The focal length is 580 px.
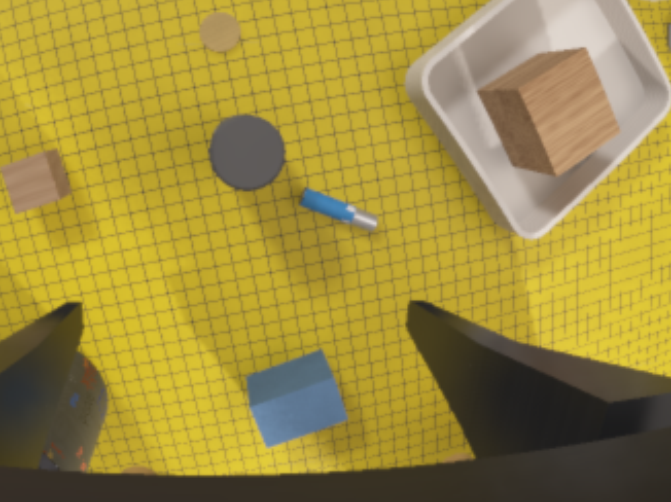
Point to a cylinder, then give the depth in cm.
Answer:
(245, 153), 24.0 cm

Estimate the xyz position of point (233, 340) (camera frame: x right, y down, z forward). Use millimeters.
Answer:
(-59, 52, 331)

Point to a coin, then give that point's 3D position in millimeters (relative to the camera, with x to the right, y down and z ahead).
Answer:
(219, 31), at (-58, -116, 287)

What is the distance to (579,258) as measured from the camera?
0.366 meters

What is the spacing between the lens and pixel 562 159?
0.288 metres

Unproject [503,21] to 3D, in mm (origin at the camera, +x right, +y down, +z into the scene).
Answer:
(103, -132, 316)

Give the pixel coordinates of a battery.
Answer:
[338,210]

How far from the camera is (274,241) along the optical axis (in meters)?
0.322

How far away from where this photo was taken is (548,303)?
1.209 ft

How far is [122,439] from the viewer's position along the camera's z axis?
0.333 m

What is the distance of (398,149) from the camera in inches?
12.75

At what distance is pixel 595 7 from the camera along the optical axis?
326 mm

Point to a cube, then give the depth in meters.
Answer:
(36, 180), 0.262 meters

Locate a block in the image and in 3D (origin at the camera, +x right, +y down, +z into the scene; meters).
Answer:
[295, 398], at (-0.020, 0.079, 0.305)

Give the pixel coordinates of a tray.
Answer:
[511,42]

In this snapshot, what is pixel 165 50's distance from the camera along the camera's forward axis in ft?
0.937
